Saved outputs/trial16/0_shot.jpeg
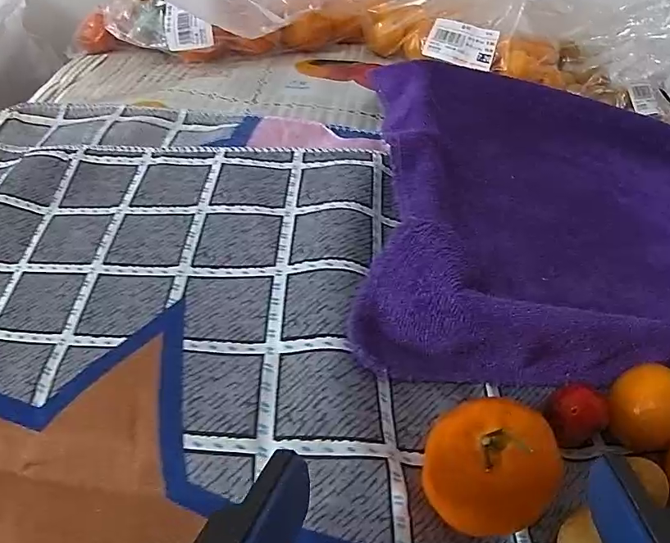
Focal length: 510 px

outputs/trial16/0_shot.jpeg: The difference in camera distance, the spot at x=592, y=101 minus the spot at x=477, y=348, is 13.3 centimetres.
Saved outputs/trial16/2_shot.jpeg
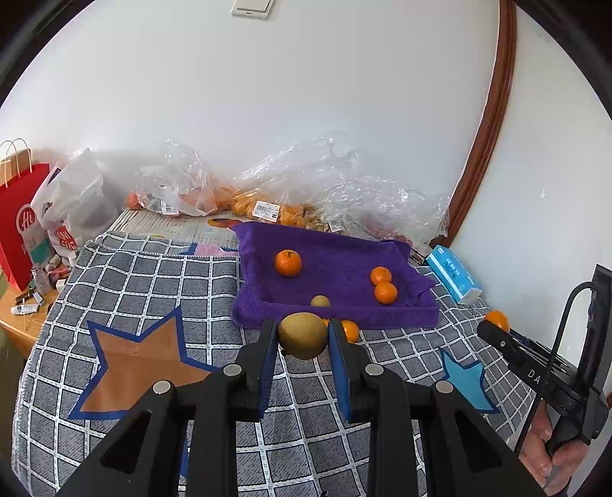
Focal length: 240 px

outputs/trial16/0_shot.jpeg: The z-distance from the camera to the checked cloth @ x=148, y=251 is 21.3 centimetres.
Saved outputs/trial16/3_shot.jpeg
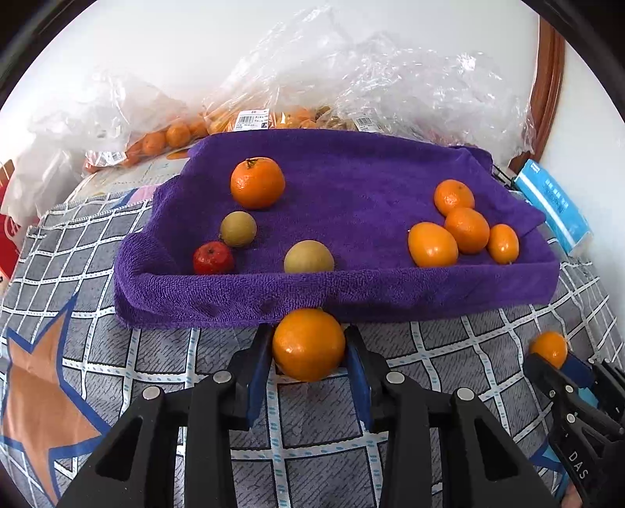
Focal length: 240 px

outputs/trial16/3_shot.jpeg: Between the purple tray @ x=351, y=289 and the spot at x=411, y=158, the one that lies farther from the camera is the spot at x=411, y=158.
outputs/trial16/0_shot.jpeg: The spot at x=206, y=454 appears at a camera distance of 14.9 centimetres.
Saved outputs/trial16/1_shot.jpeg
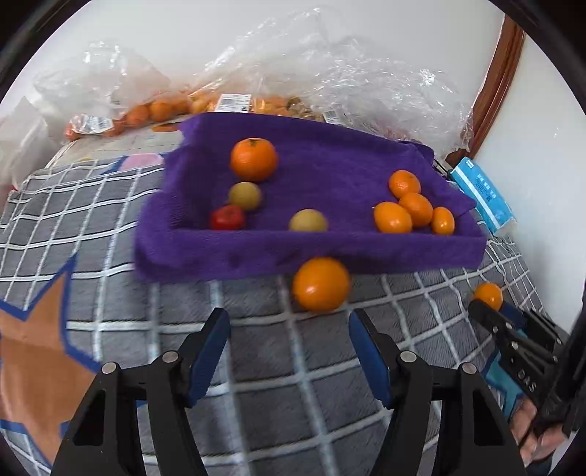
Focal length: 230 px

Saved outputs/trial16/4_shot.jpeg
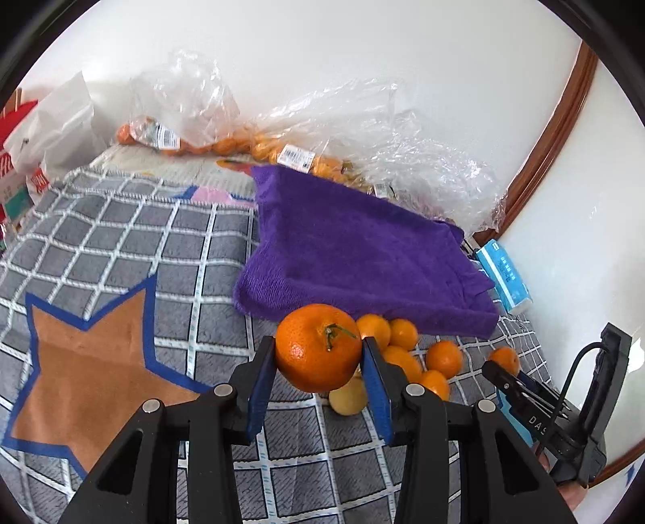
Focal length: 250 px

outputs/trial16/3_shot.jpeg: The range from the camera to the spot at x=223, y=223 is 14.5 centimetres.
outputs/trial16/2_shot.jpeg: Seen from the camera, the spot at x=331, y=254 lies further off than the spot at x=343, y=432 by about 27.5 centimetres.
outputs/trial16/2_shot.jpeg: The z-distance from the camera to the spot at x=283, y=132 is 48.5 centimetres.
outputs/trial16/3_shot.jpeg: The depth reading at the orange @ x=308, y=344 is 9.5 centimetres.
